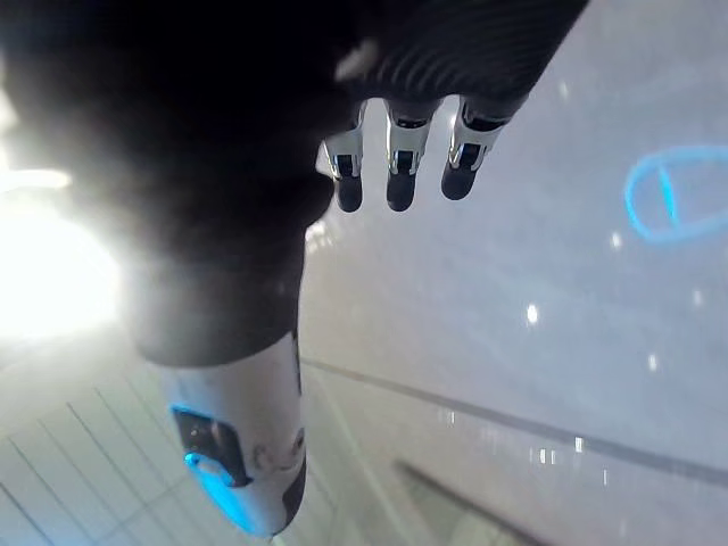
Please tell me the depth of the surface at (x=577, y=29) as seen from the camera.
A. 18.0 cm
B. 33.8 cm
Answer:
A
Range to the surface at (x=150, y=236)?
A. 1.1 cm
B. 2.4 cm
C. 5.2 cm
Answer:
C
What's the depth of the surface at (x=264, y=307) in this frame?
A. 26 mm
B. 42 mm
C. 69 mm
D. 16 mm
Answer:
C
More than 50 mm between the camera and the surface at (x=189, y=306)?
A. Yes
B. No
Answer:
A
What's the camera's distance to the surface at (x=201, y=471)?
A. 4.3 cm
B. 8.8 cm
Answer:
B
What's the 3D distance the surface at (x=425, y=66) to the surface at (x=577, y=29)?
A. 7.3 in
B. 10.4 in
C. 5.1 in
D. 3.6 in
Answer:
A
